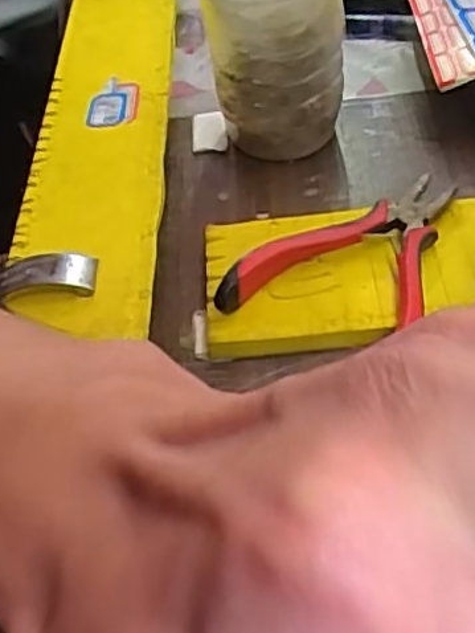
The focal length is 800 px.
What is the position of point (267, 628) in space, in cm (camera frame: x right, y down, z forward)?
(0.3, 2.7, 7.6)

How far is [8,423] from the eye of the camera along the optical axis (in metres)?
0.15

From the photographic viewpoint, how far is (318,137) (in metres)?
0.39

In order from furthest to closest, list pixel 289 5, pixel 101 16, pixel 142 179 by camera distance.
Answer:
pixel 101 16
pixel 142 179
pixel 289 5

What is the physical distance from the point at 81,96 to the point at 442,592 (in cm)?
39.7

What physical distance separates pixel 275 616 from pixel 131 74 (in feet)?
1.32

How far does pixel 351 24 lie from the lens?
456mm

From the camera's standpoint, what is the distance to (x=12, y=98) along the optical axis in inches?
23.93

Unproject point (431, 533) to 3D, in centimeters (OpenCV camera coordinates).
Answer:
(1.8, 1.9, 7.6)

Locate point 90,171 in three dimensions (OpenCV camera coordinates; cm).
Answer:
(-7.1, -7.1, 39.0)

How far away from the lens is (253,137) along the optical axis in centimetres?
38.1

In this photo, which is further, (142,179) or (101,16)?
(101,16)

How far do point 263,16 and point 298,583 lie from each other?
0.945 feet

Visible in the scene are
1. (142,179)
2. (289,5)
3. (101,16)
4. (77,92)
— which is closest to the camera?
(289,5)

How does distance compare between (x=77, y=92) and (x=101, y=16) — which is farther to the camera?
(x=101, y=16)

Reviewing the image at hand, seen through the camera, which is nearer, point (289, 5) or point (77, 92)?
point (289, 5)

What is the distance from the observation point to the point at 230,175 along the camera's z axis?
40.2 centimetres

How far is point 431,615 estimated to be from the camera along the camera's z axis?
74 millimetres

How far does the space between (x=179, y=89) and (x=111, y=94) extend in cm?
4.2

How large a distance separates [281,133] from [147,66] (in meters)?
0.11

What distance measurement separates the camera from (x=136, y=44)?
17.78 inches

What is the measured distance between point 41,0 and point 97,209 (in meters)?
0.34

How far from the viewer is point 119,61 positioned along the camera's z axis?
445 millimetres
